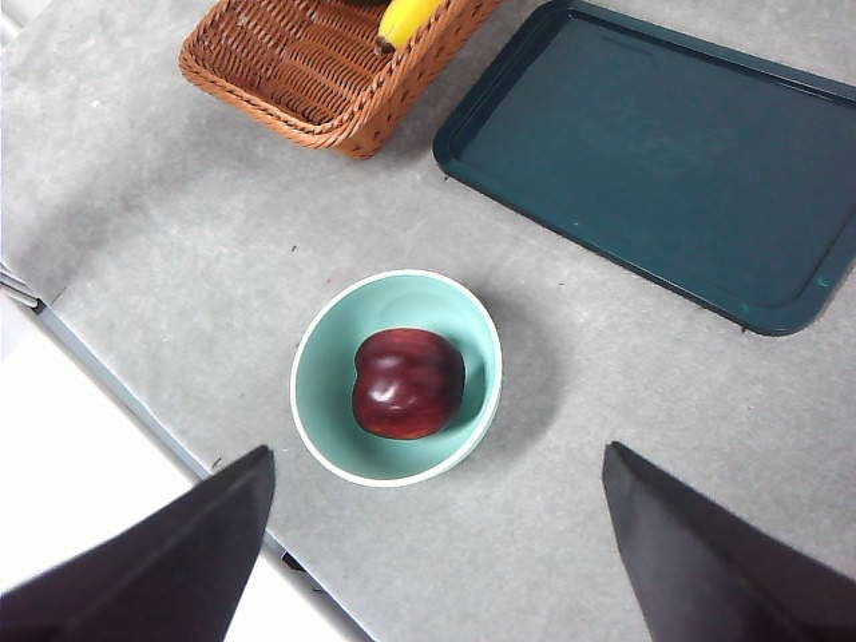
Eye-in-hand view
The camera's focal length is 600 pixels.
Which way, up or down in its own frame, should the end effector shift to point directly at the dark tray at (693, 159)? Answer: It's up.
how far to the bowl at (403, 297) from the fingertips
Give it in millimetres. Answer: Around 246 millimetres, I'd say.
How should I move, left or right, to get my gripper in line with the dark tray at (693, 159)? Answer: It's right for the dark tray at (693, 159).
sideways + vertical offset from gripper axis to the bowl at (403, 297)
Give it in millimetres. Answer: Move 22 millimetres to the left and 47 millimetres down.
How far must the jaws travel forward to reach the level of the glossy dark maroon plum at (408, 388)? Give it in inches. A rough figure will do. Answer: Close to 7 inches.
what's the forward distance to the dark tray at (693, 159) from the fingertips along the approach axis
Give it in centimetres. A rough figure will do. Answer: Something like 28 centimetres.
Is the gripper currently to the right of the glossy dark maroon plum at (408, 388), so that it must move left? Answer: Yes
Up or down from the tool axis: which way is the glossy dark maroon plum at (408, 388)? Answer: You'd move down.
